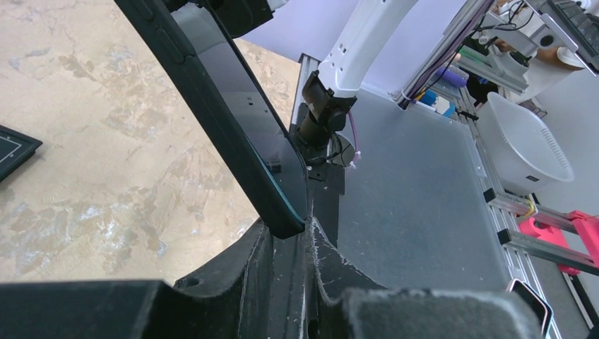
The lateral offset of the phone at pixel <173, 40> from the gripper fingertips is 3.4 centimeters left.
Along the tool axis, the phone at pixel <173, 40> sits beyond the tool tip by 1.6 centimeters.
